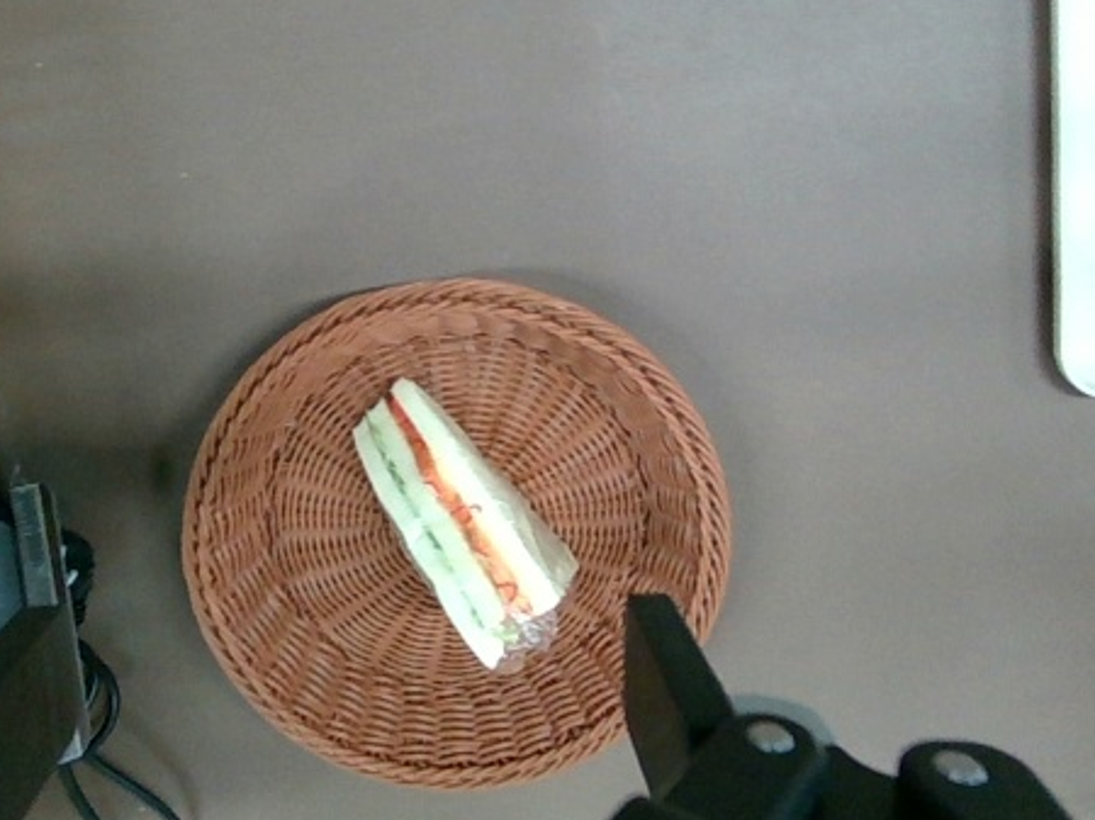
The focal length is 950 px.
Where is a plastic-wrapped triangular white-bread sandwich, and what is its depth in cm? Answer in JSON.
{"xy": [497, 568], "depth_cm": 44.2}
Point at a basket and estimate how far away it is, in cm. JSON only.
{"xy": [317, 614], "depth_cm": 55.2}
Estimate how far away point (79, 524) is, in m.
0.55
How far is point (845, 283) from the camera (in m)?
0.54
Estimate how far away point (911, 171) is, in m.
0.53
